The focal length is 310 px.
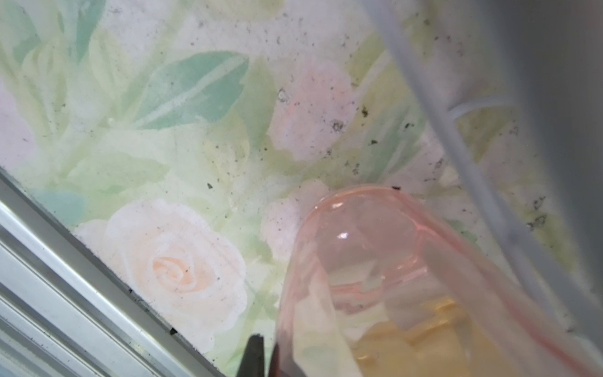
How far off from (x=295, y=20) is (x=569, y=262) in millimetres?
176

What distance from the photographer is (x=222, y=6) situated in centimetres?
10.7

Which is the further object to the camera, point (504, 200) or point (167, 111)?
point (504, 200)

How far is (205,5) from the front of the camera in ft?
0.348

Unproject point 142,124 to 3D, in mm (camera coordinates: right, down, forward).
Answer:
(-68, -25, 122)

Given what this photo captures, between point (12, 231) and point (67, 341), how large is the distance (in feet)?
0.248

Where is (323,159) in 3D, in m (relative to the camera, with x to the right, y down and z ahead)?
(0.009, -0.012, 0.136)

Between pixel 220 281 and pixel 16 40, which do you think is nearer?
pixel 16 40

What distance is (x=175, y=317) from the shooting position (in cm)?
16.8

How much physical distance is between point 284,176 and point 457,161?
7.7 cm

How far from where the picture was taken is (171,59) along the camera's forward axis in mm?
113

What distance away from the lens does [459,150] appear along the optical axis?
13.9 centimetres

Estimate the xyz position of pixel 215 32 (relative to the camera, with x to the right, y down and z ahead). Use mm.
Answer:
(-33, -55, 110)

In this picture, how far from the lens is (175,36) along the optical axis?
0.359 ft

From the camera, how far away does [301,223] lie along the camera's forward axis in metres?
0.149

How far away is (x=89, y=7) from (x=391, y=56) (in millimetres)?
116

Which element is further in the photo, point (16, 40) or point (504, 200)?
point (504, 200)

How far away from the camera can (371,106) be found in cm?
12.8

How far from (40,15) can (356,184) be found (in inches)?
5.56

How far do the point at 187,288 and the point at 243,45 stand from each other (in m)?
0.118

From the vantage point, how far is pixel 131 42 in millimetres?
109
